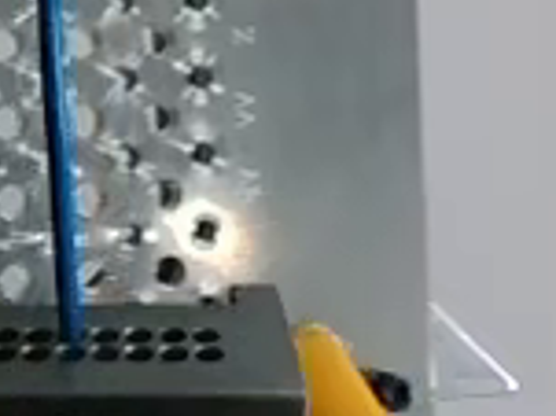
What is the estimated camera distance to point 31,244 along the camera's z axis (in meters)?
0.272

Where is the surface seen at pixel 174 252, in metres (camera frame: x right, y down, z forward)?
(-0.026, 0.011, 0.285)

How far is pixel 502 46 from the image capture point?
0.334 metres

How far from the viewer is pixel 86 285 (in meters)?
0.278

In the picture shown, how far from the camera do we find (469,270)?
0.336 m

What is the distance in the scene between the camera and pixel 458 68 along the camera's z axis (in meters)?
0.331

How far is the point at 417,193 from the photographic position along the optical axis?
12.15 inches

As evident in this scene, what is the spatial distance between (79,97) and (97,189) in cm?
2.4

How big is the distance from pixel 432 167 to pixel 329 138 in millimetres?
43

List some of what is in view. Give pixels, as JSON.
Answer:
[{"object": "dark grey connector", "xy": [104, 362]}, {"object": "blue cable", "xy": [46, 20]}]

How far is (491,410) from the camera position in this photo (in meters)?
0.341

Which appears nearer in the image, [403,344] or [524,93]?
[403,344]

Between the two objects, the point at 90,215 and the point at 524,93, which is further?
the point at 524,93

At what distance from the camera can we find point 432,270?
33.2 cm

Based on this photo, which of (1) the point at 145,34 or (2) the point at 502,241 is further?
(2) the point at 502,241

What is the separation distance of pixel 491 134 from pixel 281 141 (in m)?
0.072

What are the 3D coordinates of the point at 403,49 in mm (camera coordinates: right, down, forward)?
(33, -42, 304)

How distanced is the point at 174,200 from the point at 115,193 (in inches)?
0.63
